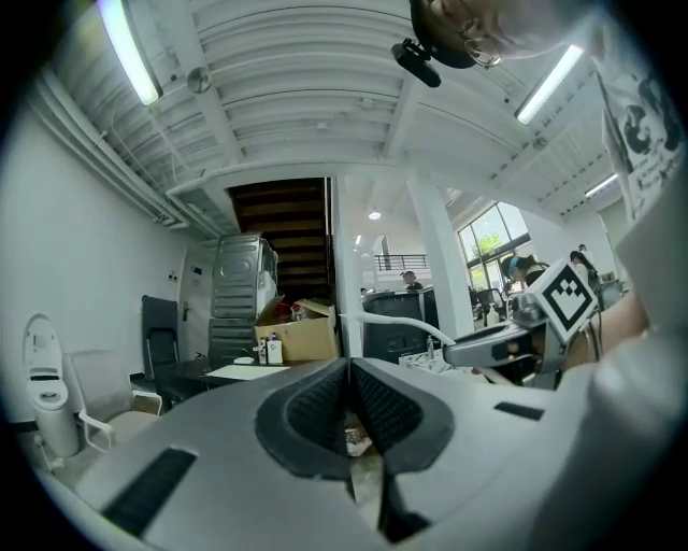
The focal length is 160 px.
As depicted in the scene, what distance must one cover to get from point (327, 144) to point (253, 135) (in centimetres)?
80.1

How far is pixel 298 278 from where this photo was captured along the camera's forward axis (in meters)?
2.952

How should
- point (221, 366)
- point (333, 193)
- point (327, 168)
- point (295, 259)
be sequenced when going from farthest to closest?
point (295, 259), point (333, 193), point (327, 168), point (221, 366)

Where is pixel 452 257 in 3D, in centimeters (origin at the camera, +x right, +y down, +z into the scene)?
(93.7, -15.3, 127.2)

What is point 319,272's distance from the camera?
280.0cm

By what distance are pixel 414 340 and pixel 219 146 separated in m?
2.869

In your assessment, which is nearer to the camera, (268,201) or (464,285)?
(464,285)

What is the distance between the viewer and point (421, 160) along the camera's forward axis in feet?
5.275

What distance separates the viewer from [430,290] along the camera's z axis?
5.116 ft

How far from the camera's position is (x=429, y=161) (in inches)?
63.91

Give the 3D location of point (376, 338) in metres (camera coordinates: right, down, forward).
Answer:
(0.280, 0.567, 1.378)

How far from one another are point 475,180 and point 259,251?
2886 millimetres

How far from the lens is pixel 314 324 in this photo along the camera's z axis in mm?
1042

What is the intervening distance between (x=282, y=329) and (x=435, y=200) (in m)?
1.799

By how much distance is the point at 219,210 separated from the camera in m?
2.063

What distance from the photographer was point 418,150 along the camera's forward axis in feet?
5.116

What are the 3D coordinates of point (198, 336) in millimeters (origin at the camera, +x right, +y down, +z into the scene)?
(-2745, 1145, 2303)

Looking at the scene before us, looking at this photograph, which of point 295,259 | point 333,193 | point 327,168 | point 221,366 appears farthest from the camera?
point 295,259

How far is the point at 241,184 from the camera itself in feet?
5.190

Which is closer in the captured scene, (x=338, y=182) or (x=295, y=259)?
(x=338, y=182)

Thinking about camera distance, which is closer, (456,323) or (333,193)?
(456,323)

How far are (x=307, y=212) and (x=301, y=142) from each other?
0.897 meters

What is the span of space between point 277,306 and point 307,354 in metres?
0.623
